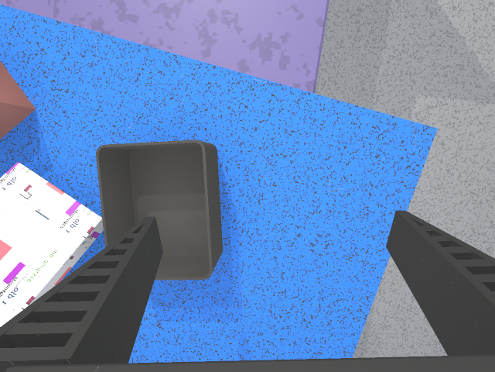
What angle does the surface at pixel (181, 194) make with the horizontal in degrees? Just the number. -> 0
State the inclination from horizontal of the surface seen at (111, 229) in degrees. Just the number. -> 90
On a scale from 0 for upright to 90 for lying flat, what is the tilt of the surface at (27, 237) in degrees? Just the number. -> 62
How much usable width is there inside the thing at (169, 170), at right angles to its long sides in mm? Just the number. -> 69
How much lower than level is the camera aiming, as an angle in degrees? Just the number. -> 83
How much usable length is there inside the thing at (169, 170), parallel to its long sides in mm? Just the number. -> 88
